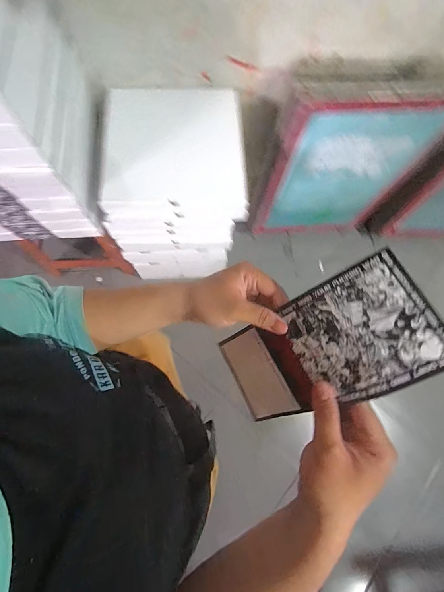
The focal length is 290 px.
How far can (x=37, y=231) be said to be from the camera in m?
0.762

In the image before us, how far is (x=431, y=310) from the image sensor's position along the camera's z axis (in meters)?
0.228

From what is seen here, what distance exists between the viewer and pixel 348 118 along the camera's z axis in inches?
29.52

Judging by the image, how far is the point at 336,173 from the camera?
3.178ft

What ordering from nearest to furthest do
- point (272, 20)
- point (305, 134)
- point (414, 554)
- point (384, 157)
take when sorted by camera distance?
point (272, 20), point (305, 134), point (384, 157), point (414, 554)

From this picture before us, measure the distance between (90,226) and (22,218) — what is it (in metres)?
0.156

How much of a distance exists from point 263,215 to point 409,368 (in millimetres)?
990

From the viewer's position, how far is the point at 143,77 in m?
0.722

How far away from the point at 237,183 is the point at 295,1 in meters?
0.494

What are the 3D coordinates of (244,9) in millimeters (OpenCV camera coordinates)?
(47, -625, 602)

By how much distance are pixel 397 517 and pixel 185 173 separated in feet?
5.675

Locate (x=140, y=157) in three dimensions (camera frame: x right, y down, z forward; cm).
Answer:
(-26.4, -44.8, 90.2)

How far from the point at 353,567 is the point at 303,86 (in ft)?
5.809

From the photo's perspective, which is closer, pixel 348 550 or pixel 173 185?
pixel 173 185

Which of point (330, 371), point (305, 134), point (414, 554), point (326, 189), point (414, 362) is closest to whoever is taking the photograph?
point (414, 362)

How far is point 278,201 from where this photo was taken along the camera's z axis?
1066mm

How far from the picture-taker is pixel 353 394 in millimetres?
253

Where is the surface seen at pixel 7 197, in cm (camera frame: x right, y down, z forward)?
(-47.0, -21.7, 60.3)

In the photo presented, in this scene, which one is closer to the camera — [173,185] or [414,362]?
[414,362]

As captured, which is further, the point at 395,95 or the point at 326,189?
the point at 326,189

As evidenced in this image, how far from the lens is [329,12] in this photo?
0.656 meters

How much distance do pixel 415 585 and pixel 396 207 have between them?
4.806ft

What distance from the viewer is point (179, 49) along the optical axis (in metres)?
0.674
